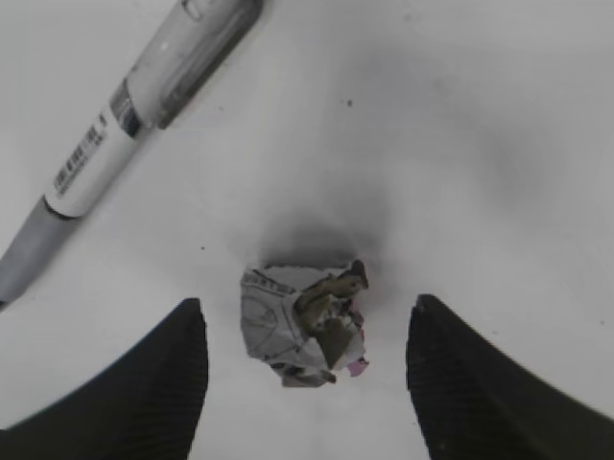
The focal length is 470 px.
Query: So how far away from us is pixel 393,120 in this picture?
Result: Approx. 12.2 cm.
Query: Need depth of pixel 243,98 from the camera.
Result: Approx. 12.1 cm.
Query: What's the distance from my viewpoint to pixel 503,235?
Result: Approx. 13.5 cm.
Query: Depth of pixel 253,376 from the viewer?
Result: Approx. 16.6 cm.
Query: Quick check: how far is pixel 527,172 from pixel 243,98?
Result: Approx. 7.8 cm.
